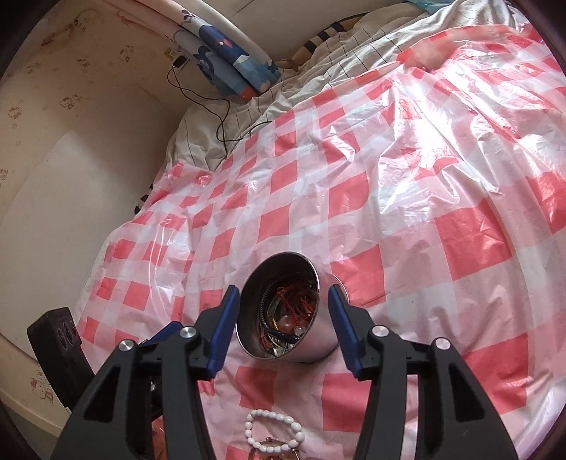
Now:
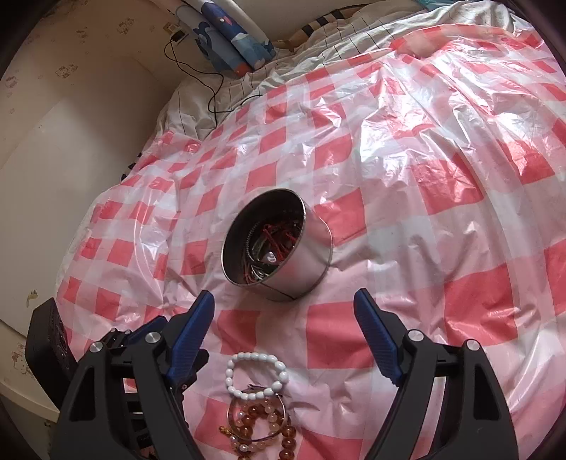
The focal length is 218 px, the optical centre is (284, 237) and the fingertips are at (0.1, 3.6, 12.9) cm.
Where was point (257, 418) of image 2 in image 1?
out of view
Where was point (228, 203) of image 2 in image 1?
[241, 251]
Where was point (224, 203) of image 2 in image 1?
[237, 250]
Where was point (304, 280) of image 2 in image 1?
[320, 348]
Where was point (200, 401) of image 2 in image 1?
[221, 447]
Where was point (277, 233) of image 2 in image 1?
[292, 293]
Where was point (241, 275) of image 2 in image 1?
[256, 336]
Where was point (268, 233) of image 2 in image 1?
[282, 296]
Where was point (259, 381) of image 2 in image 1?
[277, 435]
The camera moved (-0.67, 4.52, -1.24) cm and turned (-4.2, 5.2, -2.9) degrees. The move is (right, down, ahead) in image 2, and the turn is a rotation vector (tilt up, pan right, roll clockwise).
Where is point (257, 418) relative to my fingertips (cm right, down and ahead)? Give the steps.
In image 1: out of view, so can't triangulate
Depth: about 14.3 cm
Right of the camera: about -2.4 cm
Down from the camera: about 16.1 cm
From the fingertips = (right, down, depth) - fingertips = (-2.4, 16.1, 14.3) - (0.1, 3.6, 12.9) = (-2.5, 12.5, 1.4) cm
Would closing now pinch that exact spot? no
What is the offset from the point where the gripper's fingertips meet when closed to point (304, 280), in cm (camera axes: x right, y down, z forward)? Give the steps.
In image 1: (320, 348)
Lens distortion: too large to triangulate
Depth: about 17.8 cm
Right of the camera = (x - centre x) * depth / focal length = (304 - 284) * 17.8 / 218 = 1.6 cm
Down from the camera = (y - centre y) * depth / focal length = (280 - 237) * 17.8 / 218 = 3.5 cm
From the fingertips = (right, down, depth) - fingertips = (1.6, 3.5, 17.8) - (0.1, 3.6, 12.9) = (1.5, -0.1, 4.9) cm
Would closing now pinch that exact spot? no
